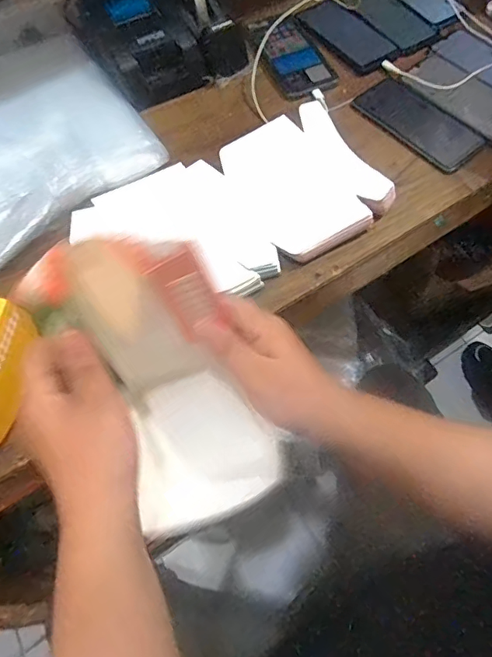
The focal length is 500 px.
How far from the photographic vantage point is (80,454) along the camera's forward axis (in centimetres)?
32.6

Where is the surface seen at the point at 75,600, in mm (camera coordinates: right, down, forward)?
(-96, 154, 316)

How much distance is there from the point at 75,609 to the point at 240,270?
29.7 cm

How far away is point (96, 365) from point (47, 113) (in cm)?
43.7

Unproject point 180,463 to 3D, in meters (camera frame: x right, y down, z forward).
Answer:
(-0.049, 0.103, 0.412)

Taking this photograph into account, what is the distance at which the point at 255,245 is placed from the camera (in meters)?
0.51

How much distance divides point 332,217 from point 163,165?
21.3 centimetres

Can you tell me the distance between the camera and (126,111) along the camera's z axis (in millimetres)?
619

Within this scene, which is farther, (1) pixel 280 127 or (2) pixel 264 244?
(1) pixel 280 127

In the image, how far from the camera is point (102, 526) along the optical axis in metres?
0.33

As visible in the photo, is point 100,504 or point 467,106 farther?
point 467,106

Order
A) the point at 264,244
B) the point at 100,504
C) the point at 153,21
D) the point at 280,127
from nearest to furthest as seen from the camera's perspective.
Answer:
1. the point at 100,504
2. the point at 264,244
3. the point at 280,127
4. the point at 153,21

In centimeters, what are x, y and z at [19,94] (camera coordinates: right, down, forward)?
(-28.1, -29.4, 62.0)

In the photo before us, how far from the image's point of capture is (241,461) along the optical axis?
416 mm

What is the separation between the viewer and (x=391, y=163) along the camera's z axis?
1.897 feet

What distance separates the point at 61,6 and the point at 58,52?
0.06 m

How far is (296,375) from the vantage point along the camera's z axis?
0.35 meters

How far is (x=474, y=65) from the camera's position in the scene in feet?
2.02

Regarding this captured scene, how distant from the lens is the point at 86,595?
1.043ft

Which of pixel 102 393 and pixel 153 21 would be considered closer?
pixel 102 393

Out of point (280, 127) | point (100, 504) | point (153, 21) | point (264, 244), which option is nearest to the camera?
point (100, 504)

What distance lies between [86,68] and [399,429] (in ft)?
1.92

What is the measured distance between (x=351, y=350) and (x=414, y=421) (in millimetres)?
592
